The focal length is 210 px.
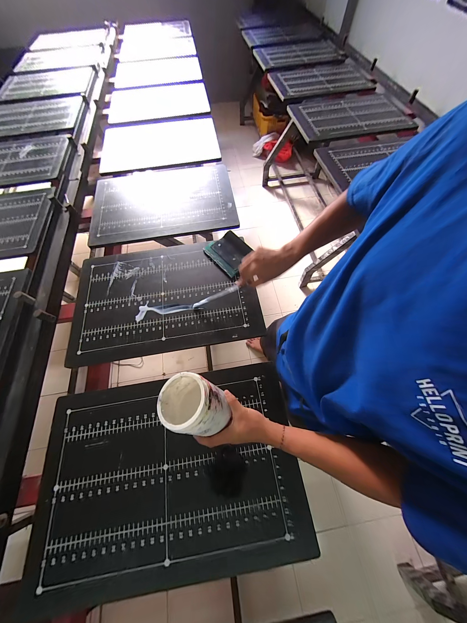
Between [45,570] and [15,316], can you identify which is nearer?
[45,570]

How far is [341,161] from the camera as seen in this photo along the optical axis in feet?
3.36

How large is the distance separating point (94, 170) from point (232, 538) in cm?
166.1

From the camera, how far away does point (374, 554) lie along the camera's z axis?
3.603 ft

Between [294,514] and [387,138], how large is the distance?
5.484 ft

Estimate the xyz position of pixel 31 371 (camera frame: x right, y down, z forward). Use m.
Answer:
(-0.593, 0.175, 0.603)

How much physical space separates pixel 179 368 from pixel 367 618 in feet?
5.12

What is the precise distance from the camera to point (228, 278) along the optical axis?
2.351 ft

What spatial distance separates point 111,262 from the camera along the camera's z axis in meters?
0.76

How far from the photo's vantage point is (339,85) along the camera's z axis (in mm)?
1454

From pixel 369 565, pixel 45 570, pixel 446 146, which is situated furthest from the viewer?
pixel 369 565

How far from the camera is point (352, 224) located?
0.46m

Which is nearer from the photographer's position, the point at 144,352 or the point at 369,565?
the point at 144,352

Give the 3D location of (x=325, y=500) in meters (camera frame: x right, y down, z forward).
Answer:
(0.538, 1.100, 1.199)

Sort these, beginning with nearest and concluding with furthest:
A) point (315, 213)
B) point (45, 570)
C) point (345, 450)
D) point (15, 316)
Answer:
point (345, 450) < point (45, 570) < point (15, 316) < point (315, 213)

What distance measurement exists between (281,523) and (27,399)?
2.373 feet

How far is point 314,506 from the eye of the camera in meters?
1.18

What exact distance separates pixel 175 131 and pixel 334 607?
276.8 cm

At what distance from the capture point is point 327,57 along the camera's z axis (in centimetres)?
165.5

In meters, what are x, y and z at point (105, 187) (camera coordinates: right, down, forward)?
(-0.598, -0.579, 0.964)

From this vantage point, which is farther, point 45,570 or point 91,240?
point 91,240

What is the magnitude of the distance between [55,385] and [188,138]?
192.8 cm

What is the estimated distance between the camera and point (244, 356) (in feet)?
4.95
